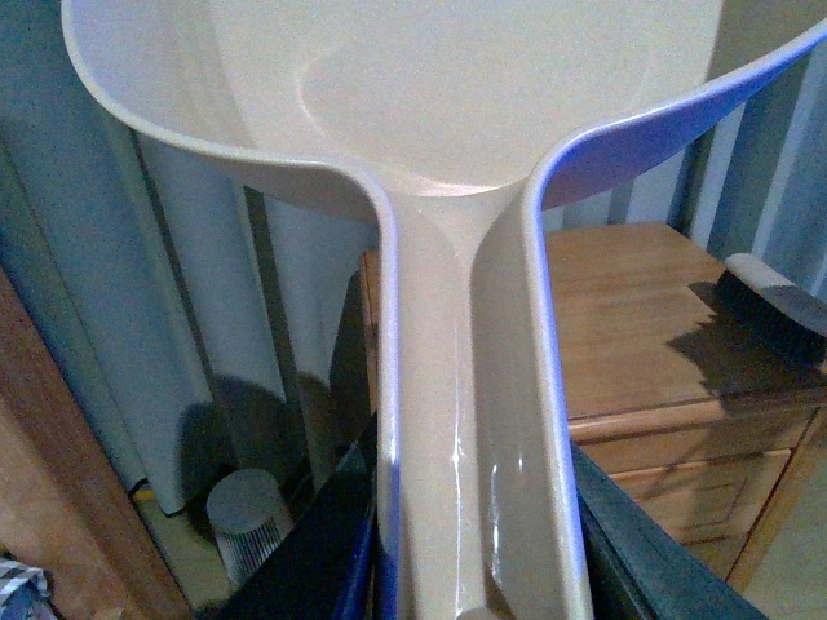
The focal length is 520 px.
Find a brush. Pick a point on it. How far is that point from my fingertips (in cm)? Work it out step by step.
Where the fingertips would meet: at (458, 426), depth ~ 10.2 cm
Brush: at (782, 313), depth ~ 52.2 cm
Forward = object depth - fingertip depth = 52.2 - 10.2 = 42.0 cm
Right of the fingertips ~ 36.8 cm
Down from the fingertips ~ -2.6 cm
Straight-line distance = sqrt(forward**2 + right**2 + down**2) = sqrt(42.0**2 + 36.8**2 + (-2.6)**2) = 55.9 cm
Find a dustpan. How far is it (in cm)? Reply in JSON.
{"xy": [443, 122], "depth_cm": 17.8}
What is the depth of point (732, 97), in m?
0.092
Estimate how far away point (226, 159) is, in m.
0.102
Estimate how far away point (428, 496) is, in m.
0.086
